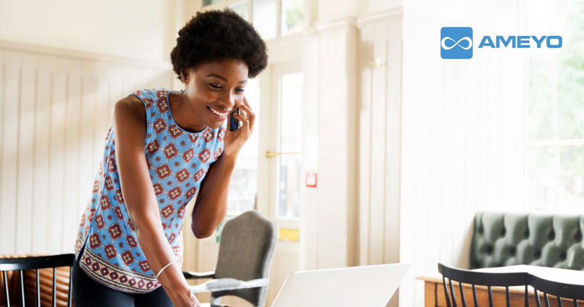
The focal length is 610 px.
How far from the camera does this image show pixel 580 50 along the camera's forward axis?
3910 mm

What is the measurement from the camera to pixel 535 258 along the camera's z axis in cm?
352

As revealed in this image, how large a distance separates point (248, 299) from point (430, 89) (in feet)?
5.40

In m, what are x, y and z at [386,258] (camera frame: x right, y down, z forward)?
(0.54, 0.60, 3.55)

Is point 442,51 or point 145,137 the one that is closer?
point 145,137

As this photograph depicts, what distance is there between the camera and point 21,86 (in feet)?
15.0

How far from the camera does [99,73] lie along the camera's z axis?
197 inches

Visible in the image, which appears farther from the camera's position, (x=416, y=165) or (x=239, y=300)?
(x=239, y=300)

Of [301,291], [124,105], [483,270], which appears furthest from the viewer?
[483,270]

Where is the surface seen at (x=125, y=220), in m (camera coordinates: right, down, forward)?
(-0.37, 0.15, 1.36)

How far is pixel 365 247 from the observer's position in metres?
3.68

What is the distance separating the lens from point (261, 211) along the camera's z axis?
4785 mm

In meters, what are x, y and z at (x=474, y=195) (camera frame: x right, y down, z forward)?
(1.17, 0.27, 3.94)

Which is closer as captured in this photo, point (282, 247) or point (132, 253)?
point (132, 253)

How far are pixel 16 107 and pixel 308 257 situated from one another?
2465 millimetres

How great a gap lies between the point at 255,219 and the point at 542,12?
2358mm

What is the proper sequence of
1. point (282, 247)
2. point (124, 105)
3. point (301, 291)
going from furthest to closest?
point (282, 247), point (124, 105), point (301, 291)

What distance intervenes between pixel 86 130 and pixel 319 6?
7.24 feet

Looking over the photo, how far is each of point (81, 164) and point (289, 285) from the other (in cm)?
425

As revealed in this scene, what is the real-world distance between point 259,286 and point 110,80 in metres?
2.48

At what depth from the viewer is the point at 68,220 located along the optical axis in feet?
15.9

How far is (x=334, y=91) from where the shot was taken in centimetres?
383

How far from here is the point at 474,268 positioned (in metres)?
3.84
